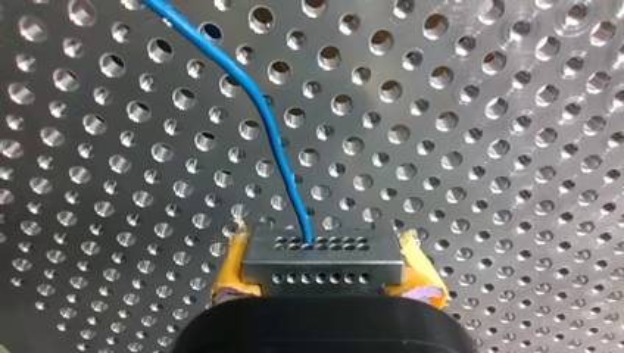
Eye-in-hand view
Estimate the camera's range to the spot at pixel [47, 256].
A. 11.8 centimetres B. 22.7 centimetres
B. 22.7 centimetres
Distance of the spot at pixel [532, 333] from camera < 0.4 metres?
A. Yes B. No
A. Yes
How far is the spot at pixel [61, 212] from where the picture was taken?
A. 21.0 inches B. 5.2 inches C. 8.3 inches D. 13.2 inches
C. 8.3 inches
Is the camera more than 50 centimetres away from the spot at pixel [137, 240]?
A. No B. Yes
A. No
